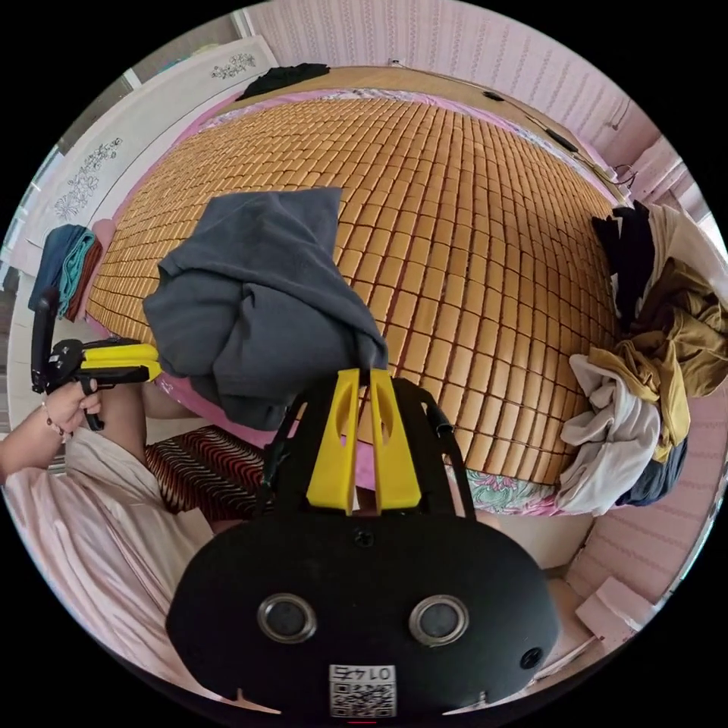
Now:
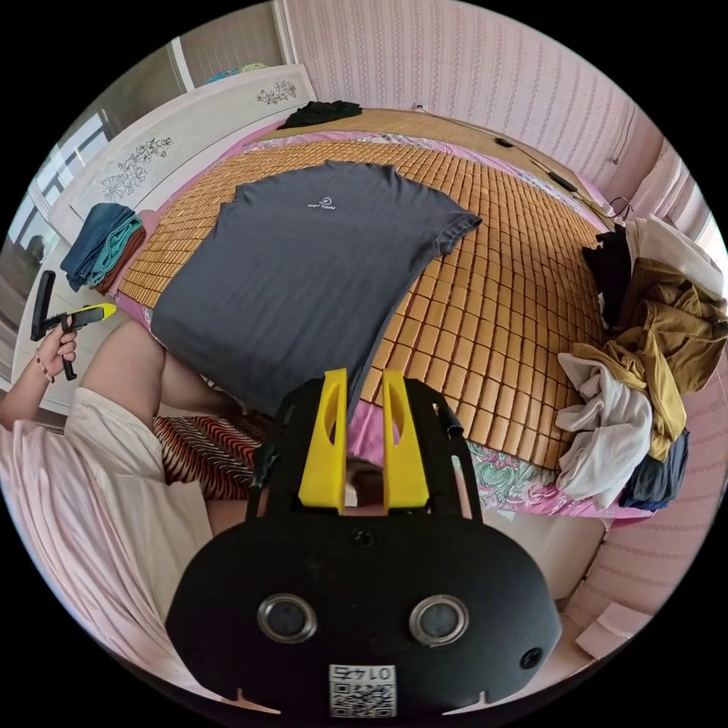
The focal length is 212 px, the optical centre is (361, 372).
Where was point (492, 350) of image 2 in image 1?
[496, 359]
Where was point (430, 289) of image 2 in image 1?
[418, 281]
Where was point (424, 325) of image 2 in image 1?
[411, 333]
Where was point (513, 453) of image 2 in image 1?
[513, 474]
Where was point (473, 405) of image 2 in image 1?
[472, 429]
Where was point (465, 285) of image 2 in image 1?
[462, 272]
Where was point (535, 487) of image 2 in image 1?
[533, 501]
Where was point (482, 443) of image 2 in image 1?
[479, 469]
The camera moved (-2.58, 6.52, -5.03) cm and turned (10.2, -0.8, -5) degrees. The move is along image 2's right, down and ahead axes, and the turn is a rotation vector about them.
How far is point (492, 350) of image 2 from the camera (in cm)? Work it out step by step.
Same point in image 1: (496, 359)
Lens distortion: too large to triangulate
Depth ~ 25.9 cm
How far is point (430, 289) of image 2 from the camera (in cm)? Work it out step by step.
Same point in image 1: (418, 281)
Lens distortion: small
Without the rotation = (418, 281) rotated by (-10.2, 0.8, 5) degrees = (424, 328)
Parallax in y = 328 - 289 = 39 px
Pixels from centre = 328 - 372 = -44 px
Depth = (focal length * move down - pixels from centre * move ahead) / parallax = (212 * 6.52 - (-44) * (-5.03)) / 39 = (1382.24 - 221.32) / 39 = 1160.92 / 39 = 29.8 cm
